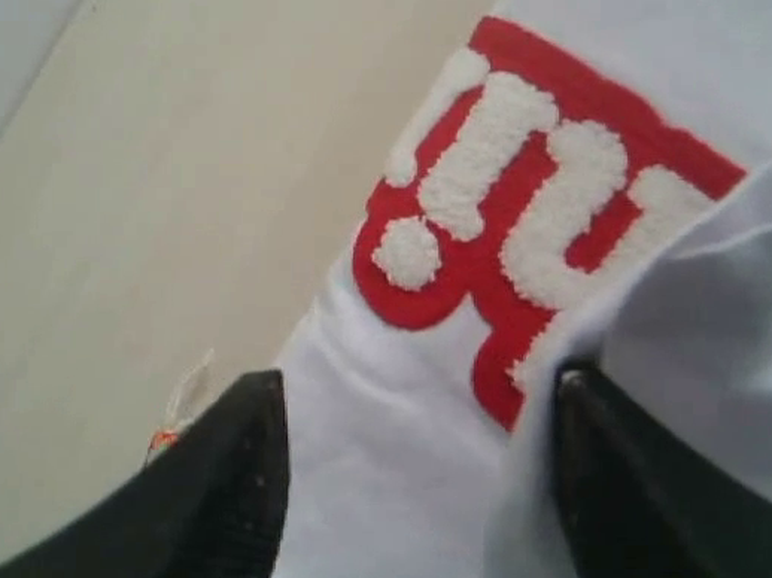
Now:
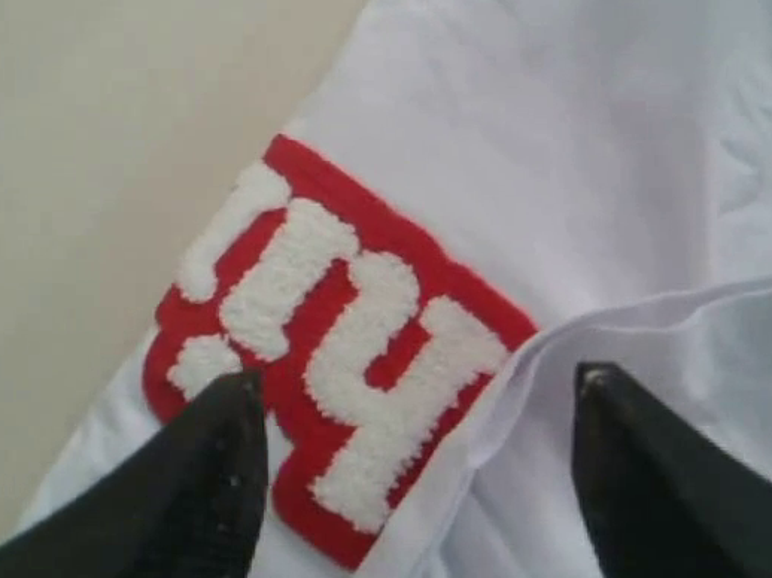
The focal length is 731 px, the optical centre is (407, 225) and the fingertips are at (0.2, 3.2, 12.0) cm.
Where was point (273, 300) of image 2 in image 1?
[468, 178]
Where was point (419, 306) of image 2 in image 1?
[627, 178]
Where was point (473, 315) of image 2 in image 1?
[692, 184]
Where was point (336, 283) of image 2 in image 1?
[533, 157]
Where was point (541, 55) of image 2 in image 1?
out of view
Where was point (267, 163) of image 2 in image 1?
[470, 45]
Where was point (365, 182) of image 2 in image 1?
[569, 48]
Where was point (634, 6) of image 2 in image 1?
out of view
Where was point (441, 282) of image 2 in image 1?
[654, 150]
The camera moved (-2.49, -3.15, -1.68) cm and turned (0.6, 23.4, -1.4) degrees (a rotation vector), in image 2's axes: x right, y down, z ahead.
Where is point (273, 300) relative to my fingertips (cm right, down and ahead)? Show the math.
In image 1: (468, 178)
Lens distortion: small
With the camera's turn undone = (468, 178) rotated by (-0.6, -23.4, 1.4) degrees = (162, 181)
Parallax in y = 181 - 300 = -119 px
Pixels from centre = 181 - 225 = -44 px
Depth = (focal length * move down - pixels from centre * move ahead) / parallax = (731 * (-3.15) - (-44) * (-1.68)) / (-119) = (-2302.65 - 73.92) / (-119) = -2376.57 / (-119) = 20.0 cm
Right of the camera = (x - centre x) * depth / focal length = (273 - 407) * 20.0 / 731 = -3.7 cm
Down from the camera = (y - centre y) * depth / focal length = (300 - 225) * 20.0 / 731 = 2.1 cm
Offset = (right, down, depth) - fingertips = (-3.7, 2.1, 20.0) - (0.2, 3.2, 12.0) = (-3.9, -1.1, 8.0) cm
Between the fingers? no
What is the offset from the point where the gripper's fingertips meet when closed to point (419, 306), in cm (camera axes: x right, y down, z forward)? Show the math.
In image 1: (627, 178)
Lens distortion: small
With the camera's turn undone = (627, 178) rotated by (-0.6, -23.4, 1.4) degrees = (323, 189)
Parallax in y = 189 - 306 = -117 px
Pixels from centre = 189 - 225 = -36 px
Depth = (focal length * move down - pixels from centre * move ahead) / parallax = (731 * (-3.15) - (-36) * (-1.68)) / (-117) = (-2302.65 - 60.48) / (-117) = -2363.13 / (-117) = 20.2 cm
Right of the camera = (x - centre x) * depth / focal length = (419 - 407) * 20.2 / 731 = 0.3 cm
Down from the camera = (y - centre y) * depth / focal length = (306 - 225) * 20.2 / 731 = 2.2 cm
Offset = (right, down, depth) - fingertips = (0.3, 2.2, 20.2) - (0.2, 3.2, 12.0) = (0.1, -1.0, 8.2) cm
Between the fingers? no
